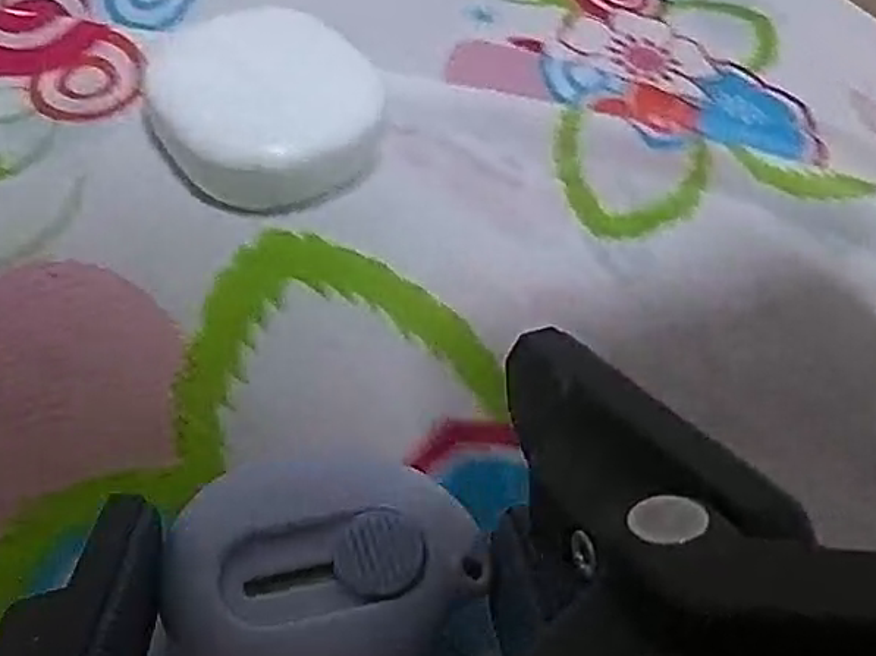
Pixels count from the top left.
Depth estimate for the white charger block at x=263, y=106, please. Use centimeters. 17.8
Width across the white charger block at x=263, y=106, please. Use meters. 0.047
